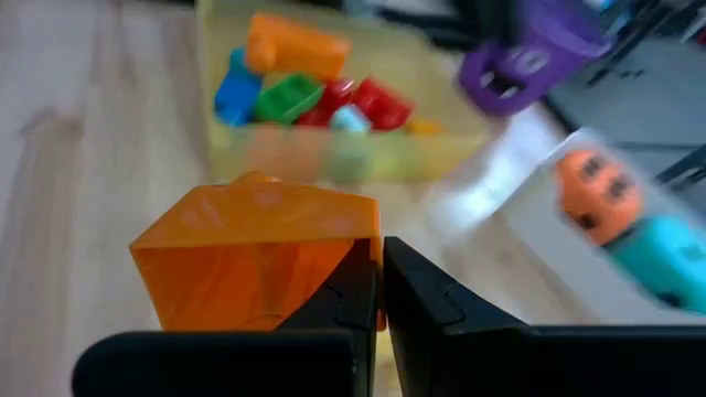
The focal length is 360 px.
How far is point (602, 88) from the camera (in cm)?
344.4
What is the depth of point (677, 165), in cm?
271.0
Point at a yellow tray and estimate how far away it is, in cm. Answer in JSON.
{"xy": [295, 153], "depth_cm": 28.8}
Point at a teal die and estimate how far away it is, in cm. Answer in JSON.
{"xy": [658, 254], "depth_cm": 30.3}
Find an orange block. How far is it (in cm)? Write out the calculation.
Position in the image: (288, 47)
Edges: (247, 41), (345, 57)
Apparent size = sqrt((345 - 247)^2 + (57 - 41)^2) = 99 px
Physical size: about 9.3 cm
Depth = focal length * physical size / apparent size = 360 * 9.3 / 99 = 33.8 cm
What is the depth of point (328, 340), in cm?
3.5
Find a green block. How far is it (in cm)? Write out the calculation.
Position in the image: (288, 99)
Edges: (279, 81), (298, 116)
Apparent size = sqrt((298 - 279)^2 + (116 - 81)^2) = 40 px
Physical size: about 3.5 cm
Depth = focal length * physical size / apparent size = 360 * 3.5 / 40 = 31.5 cm
